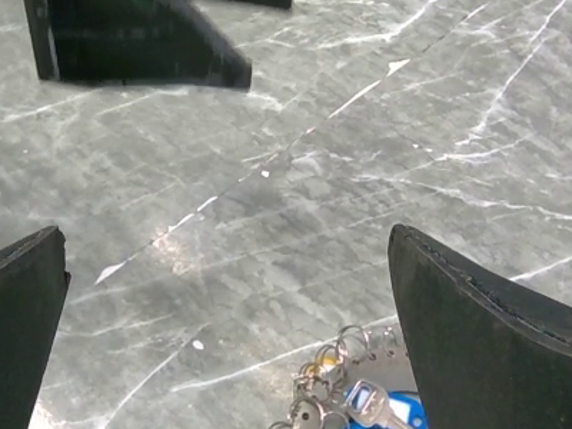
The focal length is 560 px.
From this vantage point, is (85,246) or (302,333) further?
(85,246)

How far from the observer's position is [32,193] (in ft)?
1.449

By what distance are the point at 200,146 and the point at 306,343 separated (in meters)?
0.185

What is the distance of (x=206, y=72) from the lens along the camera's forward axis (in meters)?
0.227

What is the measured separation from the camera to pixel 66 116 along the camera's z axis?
483mm

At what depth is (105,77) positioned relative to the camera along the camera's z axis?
22.9 cm

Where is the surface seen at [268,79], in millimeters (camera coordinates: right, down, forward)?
(-16, -121, 497)

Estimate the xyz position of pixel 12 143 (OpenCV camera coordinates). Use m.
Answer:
(-0.239, -0.061, 0.469)

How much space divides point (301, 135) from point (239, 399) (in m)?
0.213

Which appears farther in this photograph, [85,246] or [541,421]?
[85,246]

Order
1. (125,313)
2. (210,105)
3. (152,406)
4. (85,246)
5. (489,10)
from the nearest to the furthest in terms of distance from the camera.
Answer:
(152,406) → (125,313) → (85,246) → (210,105) → (489,10)

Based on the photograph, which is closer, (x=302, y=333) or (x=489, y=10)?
(x=302, y=333)

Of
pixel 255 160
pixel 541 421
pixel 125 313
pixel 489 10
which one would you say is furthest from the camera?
pixel 489 10

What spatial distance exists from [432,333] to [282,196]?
31.6 cm

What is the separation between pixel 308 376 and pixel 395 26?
336 millimetres

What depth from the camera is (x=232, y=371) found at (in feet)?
1.198

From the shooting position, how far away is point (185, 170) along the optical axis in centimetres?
44.8

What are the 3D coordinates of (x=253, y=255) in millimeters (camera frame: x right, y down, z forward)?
(-24, 29, 407)

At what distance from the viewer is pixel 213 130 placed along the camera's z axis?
46.9 centimetres

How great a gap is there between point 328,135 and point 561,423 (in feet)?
1.308

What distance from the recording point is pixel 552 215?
0.416 m

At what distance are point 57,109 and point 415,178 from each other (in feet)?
1.037

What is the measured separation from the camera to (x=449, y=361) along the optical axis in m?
0.111
